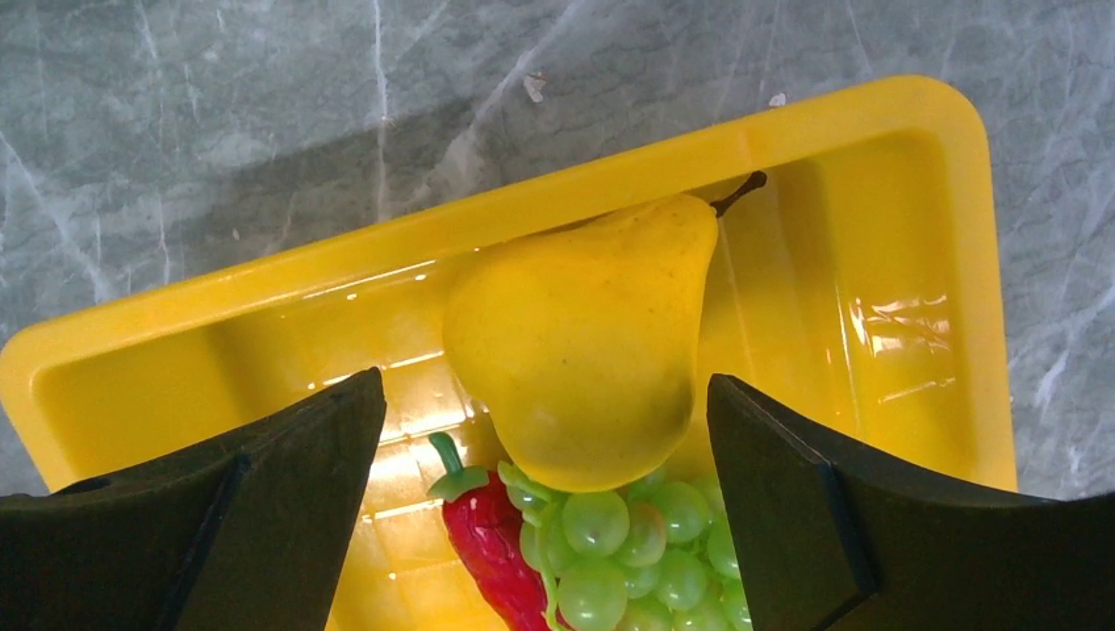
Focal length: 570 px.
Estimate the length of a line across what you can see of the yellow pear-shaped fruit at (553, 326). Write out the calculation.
Physical size: about 6.5 cm
Endpoints: (446, 306), (697, 354)
Apparent size = sqrt((697 - 446)^2 + (354 - 306)^2) = 256 px
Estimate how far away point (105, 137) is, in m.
0.19
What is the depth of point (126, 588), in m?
0.06
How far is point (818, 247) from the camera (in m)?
0.18
